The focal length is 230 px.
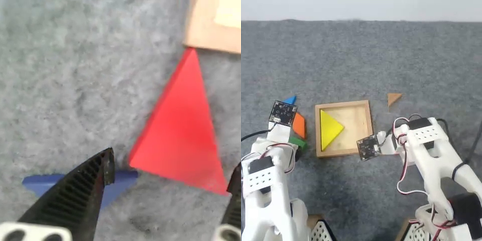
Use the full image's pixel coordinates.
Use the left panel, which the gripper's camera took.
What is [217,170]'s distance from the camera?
12.7cm

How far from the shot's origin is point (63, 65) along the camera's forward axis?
0.110m

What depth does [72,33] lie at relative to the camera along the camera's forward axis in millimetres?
104

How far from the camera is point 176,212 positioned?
0.519 ft

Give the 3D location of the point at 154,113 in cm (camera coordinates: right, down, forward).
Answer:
(1.8, -0.4, 11.6)

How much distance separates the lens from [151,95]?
117mm

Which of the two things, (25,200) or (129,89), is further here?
(25,200)

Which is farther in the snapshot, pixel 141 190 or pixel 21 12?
pixel 141 190

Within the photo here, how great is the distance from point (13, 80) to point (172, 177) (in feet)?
0.321

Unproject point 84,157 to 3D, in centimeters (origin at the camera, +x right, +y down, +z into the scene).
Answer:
(-2.1, 2.2, 13.5)

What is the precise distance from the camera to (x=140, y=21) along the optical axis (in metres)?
0.101

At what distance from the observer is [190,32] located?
0.095 meters

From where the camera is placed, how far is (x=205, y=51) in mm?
107

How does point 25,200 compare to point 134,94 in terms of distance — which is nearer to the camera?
point 134,94

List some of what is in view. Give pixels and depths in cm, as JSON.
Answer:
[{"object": "red triangle", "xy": [181, 130], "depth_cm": 11.6}]

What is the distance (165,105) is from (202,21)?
0.040m

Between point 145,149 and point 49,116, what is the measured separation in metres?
0.054

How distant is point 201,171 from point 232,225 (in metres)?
0.052
